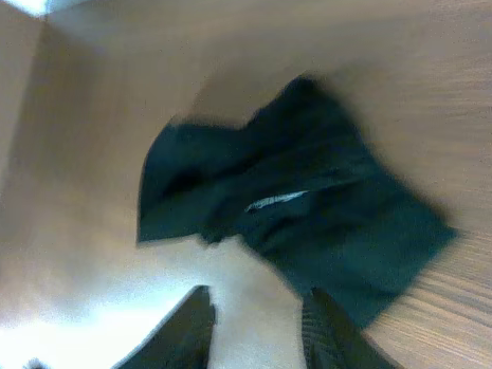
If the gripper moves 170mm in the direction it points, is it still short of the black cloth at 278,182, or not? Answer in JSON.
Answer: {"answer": true}
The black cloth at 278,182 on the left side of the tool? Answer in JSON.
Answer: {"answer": false}
